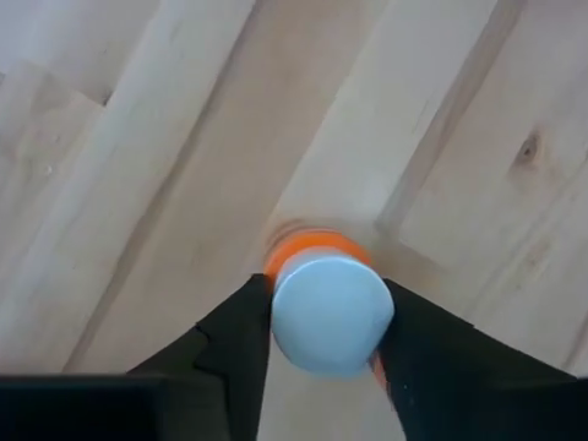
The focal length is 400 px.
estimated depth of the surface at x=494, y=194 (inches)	7
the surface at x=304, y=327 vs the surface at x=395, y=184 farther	surface at x=395, y=184
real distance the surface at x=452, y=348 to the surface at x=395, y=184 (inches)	5
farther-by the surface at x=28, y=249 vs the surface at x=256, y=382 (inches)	3
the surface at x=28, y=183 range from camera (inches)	7
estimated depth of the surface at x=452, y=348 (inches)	3
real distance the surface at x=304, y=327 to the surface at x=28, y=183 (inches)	6
